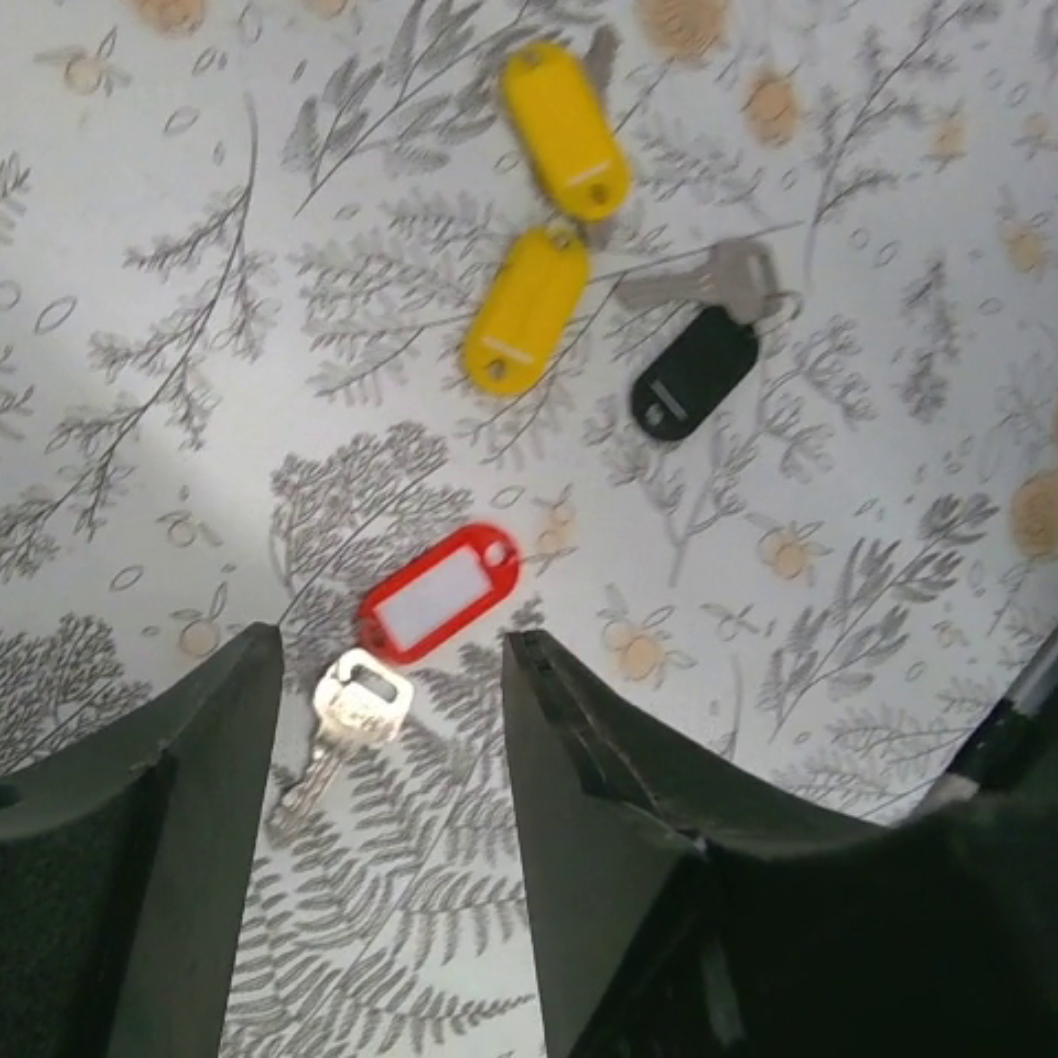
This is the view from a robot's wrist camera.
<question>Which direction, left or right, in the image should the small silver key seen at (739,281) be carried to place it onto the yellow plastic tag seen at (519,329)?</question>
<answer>left</answer>
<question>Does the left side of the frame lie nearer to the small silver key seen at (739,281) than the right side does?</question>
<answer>no</answer>
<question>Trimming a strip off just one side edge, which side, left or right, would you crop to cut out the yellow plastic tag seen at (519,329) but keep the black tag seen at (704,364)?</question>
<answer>left</answer>
